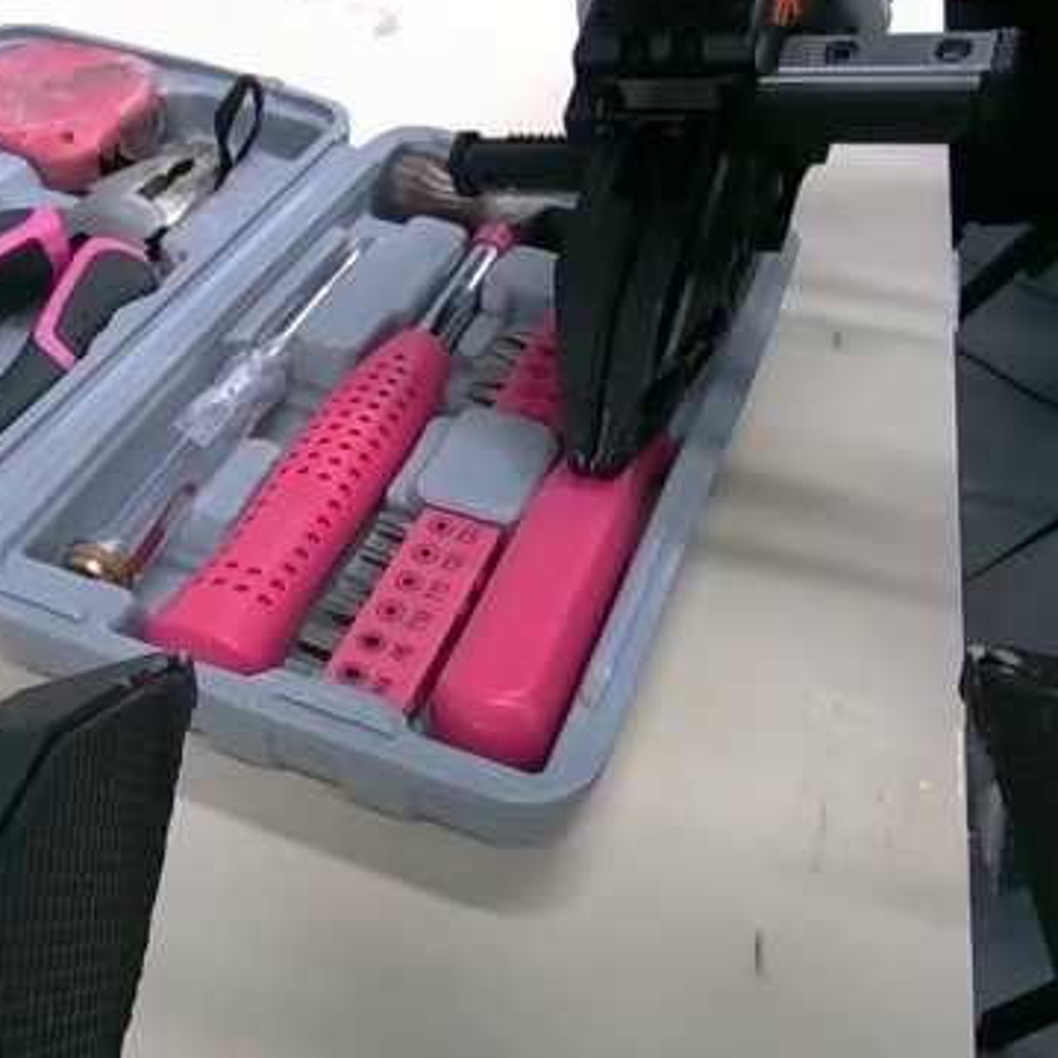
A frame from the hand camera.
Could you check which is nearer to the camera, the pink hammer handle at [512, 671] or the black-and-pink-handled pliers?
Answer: The pink hammer handle.
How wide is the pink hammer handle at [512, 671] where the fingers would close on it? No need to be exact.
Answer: Around 2 cm.
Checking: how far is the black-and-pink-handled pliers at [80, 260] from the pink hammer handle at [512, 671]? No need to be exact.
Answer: Around 15 cm.
